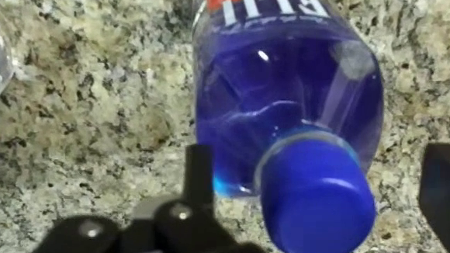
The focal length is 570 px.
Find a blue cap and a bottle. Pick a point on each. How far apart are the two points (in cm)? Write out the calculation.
Blue cap: at (318, 202), depth ≈ 14.7 cm
Bottle: at (287, 64), depth ≈ 17.9 cm
Offset across the image ≈ 3.9 cm
Depth offset = 17.9 - 14.7 = 3.2 cm
Straight-line distance = sqrt(offset across the image^2 + depth offset^2) = sqrt(3.9^2 + 3.2^2) = 5.0 cm
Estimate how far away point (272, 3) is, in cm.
20.9
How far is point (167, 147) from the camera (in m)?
0.346
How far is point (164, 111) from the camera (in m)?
0.335
